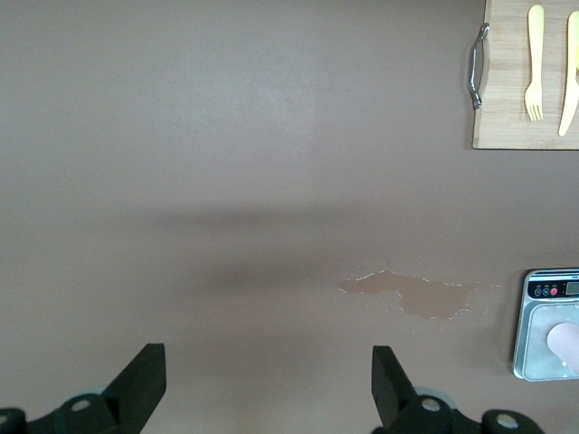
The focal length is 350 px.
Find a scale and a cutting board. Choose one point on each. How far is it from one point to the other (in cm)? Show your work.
Scale: pixel (549, 305), depth ≈ 58.7 cm
Cutting board: pixel (503, 126), depth ≈ 53.4 cm
Difference across the image ≈ 30.9 cm
Depth difference = 58.7 − 53.4 = 5.3 cm
Total distance = √(difference across the image² + depth difference²) = √(30.9² + 5.3²) = 31.4 cm
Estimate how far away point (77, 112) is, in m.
0.482
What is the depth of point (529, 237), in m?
0.587
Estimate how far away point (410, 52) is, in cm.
50.8
